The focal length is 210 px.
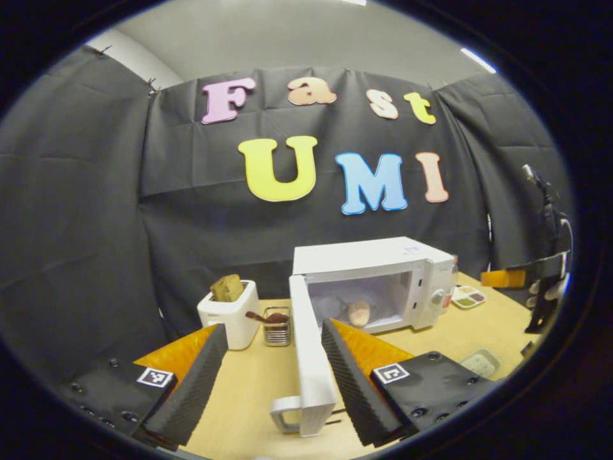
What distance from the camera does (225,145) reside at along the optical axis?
821 millimetres

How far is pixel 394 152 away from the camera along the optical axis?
37.95 inches

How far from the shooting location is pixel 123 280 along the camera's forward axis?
1.742 ft

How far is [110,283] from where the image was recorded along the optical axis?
0.466m

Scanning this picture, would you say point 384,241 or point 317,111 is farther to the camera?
point 317,111

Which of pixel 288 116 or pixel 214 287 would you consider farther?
pixel 288 116

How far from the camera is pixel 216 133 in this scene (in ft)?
2.669

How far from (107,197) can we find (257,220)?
2.159ft

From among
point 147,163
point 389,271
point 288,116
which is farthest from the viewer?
point 288,116

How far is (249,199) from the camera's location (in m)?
0.836

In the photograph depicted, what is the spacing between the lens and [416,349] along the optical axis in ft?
1.383

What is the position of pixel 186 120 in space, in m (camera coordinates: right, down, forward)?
(-0.582, -0.659, 0.776)

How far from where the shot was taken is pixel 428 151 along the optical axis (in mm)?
983

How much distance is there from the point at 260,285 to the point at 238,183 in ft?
1.707

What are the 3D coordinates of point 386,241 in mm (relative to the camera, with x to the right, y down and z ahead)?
(307, 46, 735)

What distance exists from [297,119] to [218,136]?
40.7 cm

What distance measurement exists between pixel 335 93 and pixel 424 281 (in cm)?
111.8

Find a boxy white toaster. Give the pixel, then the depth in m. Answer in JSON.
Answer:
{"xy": [228, 315], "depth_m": 0.449}
